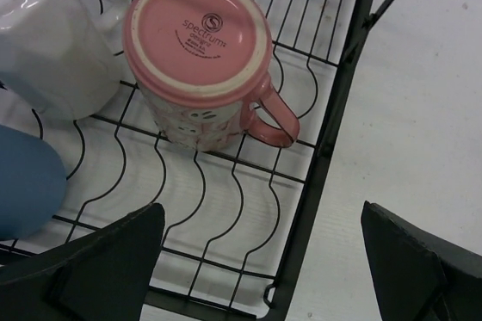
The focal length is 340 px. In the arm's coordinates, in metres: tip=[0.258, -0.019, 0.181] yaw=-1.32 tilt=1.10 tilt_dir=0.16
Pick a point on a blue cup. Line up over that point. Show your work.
Blue cup: at (23, 180)
Going straight down, the gripper lands at: (236, 244)
Gap right in the picture ≈ -0.145 m
Gap up in the picture ≈ 0.037 m
Picture right, in the arm's axes = (cos(yaw), sin(yaw)) = (cos(-1.32), sin(-1.32)) = (0.248, -0.969)
Picture up, in the arm's axes = (-sin(yaw), cos(yaw)) = (0.969, 0.248)
Move = gap right × picture right + gap up × picture up = -0.145 × (0.248, -0.969) + 0.037 × (0.969, 0.248) = (0.000, 0.150) m
Goal = tip + move = (0.258, -0.019) + (0.000, 0.150) = (0.258, 0.131) m
Distance to move = √(0.000² + 0.150²) = 0.150 m
Already lined up (within 0.02 m)? 0.150 ≥ 0.02, so no
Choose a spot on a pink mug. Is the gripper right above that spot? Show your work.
Pink mug: at (200, 52)
Going straight down, the gripper lands at: (236, 244)
Gap right in the picture ≈ -0.032 m
Gap up in the picture ≈ 0.097 m
Picture right, in the arm's axes = (cos(yaw), sin(yaw)) = (cos(-1.32), sin(-1.32)) = (0.248, -0.969)
Picture up, in the arm's axes = (-sin(yaw), cos(yaw)) = (0.969, 0.248)
Move = gap right × picture right + gap up × picture up = -0.032 × (0.248, -0.969) + 0.097 × (0.969, 0.248) = (0.086, 0.055) m
Goal = tip + move = (0.258, -0.019) + (0.086, 0.055) = (0.344, 0.036) m
Distance to move = √(0.086² + 0.055²) = 0.102 m
Lined up (within 0.02 m)? 0.102 ≥ 0.02, so no
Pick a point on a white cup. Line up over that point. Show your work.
White cup: at (48, 42)
Going straight down, the gripper lands at: (236, 244)
Gap right in the picture ≈ -0.123 m
Gap up in the picture ≈ 0.113 m
Picture right, in the arm's axes = (cos(yaw), sin(yaw)) = (cos(-1.32), sin(-1.32)) = (0.248, -0.969)
Picture up, in the arm's axes = (-sin(yaw), cos(yaw)) = (0.969, 0.248)
Move = gap right × picture right + gap up × picture up = -0.123 × (0.248, -0.969) + 0.113 × (0.969, 0.248) = (0.079, 0.147) m
Goal = tip + move = (0.258, -0.019) + (0.079, 0.147) = (0.337, 0.128) m
Distance to move = √(0.079² + 0.147²) = 0.167 m
Already lined up (within 0.02 m)? 0.167 ≥ 0.02, so no
